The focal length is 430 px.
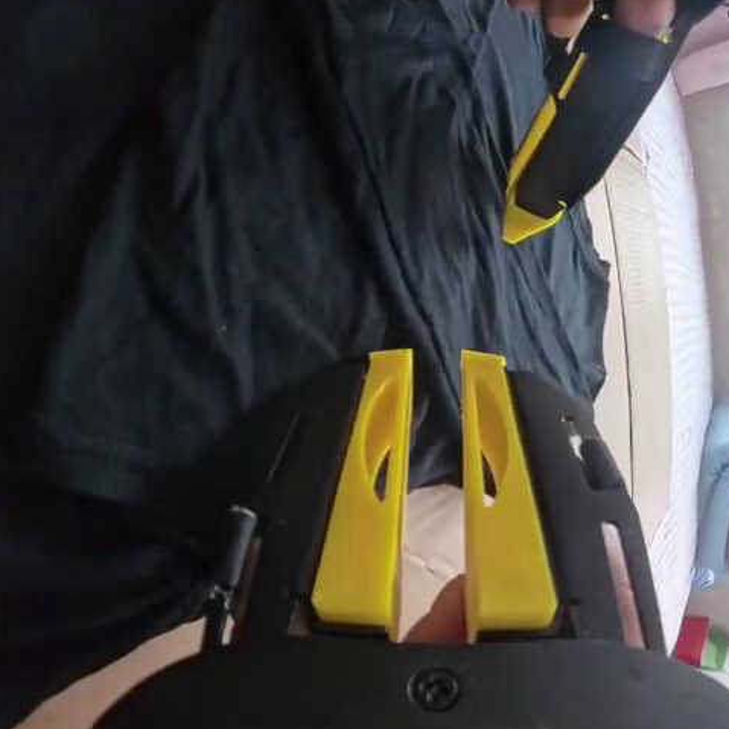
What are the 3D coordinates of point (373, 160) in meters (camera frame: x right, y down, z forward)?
(0.003, -0.112, 0.222)

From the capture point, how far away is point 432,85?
262 millimetres

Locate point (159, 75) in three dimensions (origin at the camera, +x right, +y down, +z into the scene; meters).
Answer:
(-0.090, -0.119, 0.147)

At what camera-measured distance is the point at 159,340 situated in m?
0.156

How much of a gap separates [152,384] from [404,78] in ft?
0.766

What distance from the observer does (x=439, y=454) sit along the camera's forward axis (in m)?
0.252

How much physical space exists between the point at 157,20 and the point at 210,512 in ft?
0.695

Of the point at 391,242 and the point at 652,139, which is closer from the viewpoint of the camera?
the point at 391,242

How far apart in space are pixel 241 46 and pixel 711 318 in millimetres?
2554

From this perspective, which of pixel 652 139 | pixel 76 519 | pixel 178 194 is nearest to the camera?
pixel 76 519

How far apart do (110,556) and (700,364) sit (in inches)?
77.07

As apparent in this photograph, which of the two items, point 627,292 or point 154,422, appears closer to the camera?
point 154,422

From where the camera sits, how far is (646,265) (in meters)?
0.711

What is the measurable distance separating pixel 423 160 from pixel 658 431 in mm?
807

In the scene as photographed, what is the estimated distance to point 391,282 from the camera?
22.9 centimetres

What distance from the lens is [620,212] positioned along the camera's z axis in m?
0.613

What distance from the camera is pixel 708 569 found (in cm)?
146.9

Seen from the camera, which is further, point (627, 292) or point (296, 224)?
point (627, 292)

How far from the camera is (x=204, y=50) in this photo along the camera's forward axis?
0.516ft

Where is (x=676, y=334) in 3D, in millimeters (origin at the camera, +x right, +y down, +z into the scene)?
(860, -86, 986)

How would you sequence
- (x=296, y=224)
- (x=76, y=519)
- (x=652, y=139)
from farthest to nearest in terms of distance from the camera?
(x=652, y=139) > (x=296, y=224) > (x=76, y=519)

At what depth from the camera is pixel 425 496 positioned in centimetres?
27.2

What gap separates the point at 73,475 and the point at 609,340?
61.0cm
